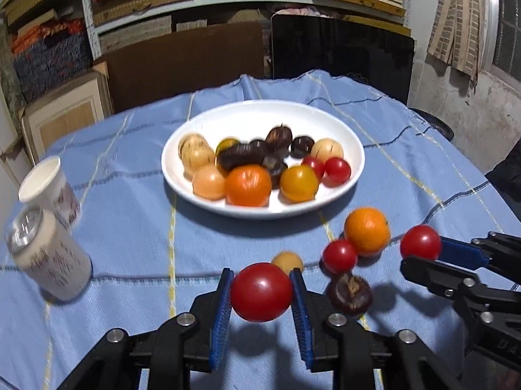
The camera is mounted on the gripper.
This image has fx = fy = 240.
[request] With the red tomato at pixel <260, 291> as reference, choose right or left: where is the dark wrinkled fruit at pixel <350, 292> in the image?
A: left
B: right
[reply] B
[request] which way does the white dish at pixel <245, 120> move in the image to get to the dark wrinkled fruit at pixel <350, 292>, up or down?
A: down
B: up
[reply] A
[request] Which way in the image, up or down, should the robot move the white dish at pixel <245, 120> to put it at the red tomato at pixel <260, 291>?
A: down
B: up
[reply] A
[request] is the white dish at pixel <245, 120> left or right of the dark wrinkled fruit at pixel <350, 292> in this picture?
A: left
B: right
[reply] A
